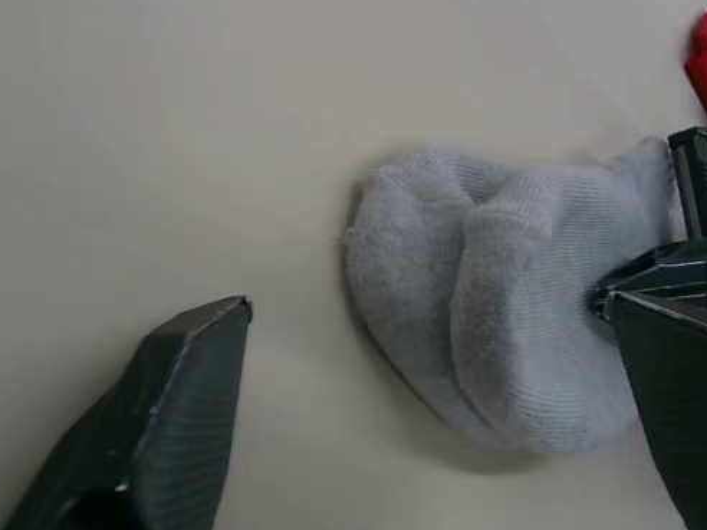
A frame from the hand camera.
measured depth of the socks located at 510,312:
111 mm
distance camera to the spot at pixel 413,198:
125 mm
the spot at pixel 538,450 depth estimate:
115 mm
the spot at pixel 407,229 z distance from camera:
121 mm
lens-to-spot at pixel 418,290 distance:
116 mm
